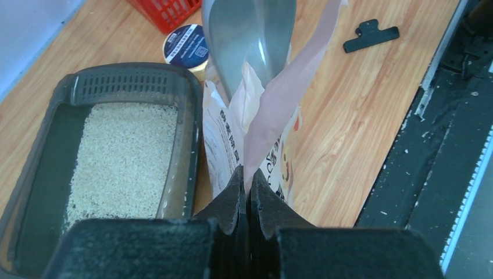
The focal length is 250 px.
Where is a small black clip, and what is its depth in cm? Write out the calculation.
Position in the image: (372, 36)
Opposite edges: (365, 21), (372, 45)
Span in the image = √((372 - 365)² + (45 - 21)²) = 25 px
True span ≈ 4.5 cm
Distance = focal length × true span / span in the image = 250 × 4.5 / 25 = 45.0 cm
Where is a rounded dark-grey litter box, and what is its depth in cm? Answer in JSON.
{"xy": [110, 167], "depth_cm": 44.1}
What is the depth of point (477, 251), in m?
0.349
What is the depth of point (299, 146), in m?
0.422
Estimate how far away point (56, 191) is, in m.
0.414
